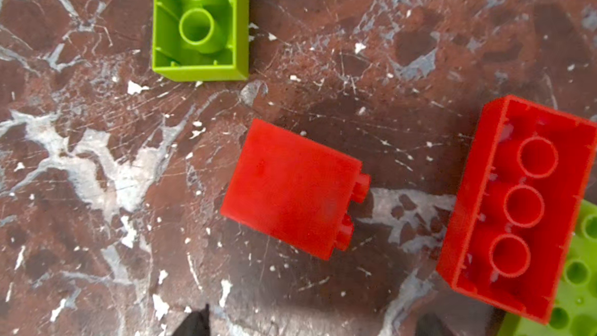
**If the gripper drifted off the longer red brick at (521, 209) and ended up over the small red brick at (293, 188), which way did it drift, right or left?**
left

**If this photo were rotated 90 degrees counterclockwise, would the small red brick at (293, 188) end up below or above the longer red brick at (521, 209)?**
below

